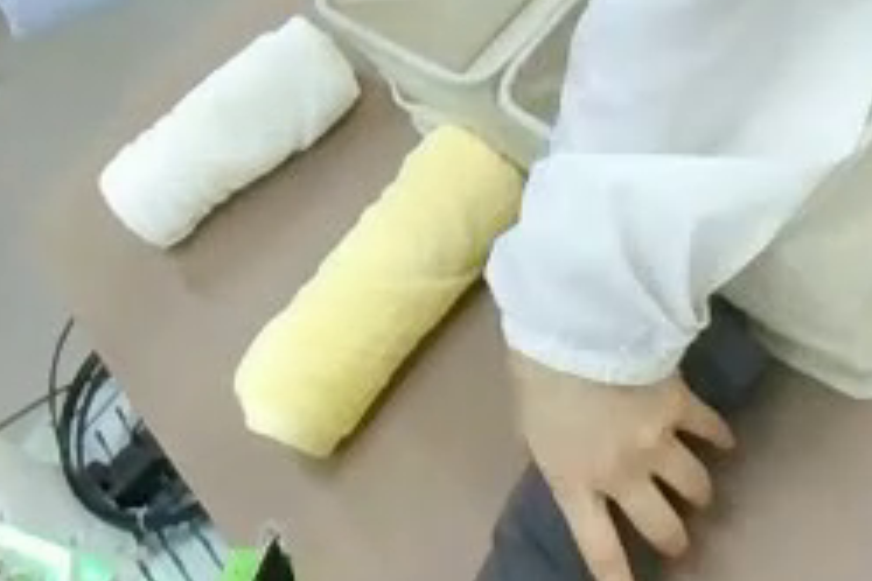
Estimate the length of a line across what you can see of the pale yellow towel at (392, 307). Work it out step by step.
True size ≈ 7.3 cm
Edges: (330, 257), (426, 334)
Size in pixels = √((426 − 330)² + (334 − 257)²) = 123 px
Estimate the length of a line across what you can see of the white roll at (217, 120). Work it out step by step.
True size ≈ 8.3 cm
Edges: (194, 91), (261, 176)
Size in pixels = √((261 − 194)² + (176 − 91)²) = 108 px
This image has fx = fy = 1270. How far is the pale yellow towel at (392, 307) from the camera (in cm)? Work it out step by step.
Distance = focal length × true size ÷ size in pixels = 1270 × 7.3 ÷ 123 = 75.4 cm
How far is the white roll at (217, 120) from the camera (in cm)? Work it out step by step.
Distance = focal length × true size ÷ size in pixels = 1270 × 8.3 ÷ 108 = 97.6 cm
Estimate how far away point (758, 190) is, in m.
0.49
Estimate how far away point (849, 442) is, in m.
0.61
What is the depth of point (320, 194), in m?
0.92
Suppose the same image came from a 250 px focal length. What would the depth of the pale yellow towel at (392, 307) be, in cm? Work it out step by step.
Distance = focal length × true size ÷ size in pixels = 250 × 7.3 ÷ 123 = 14.8 cm
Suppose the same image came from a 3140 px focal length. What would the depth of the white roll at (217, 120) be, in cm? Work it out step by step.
Distance = focal length × true size ÷ size in pixels = 3140 × 8.3 ÷ 108 = 241.3 cm
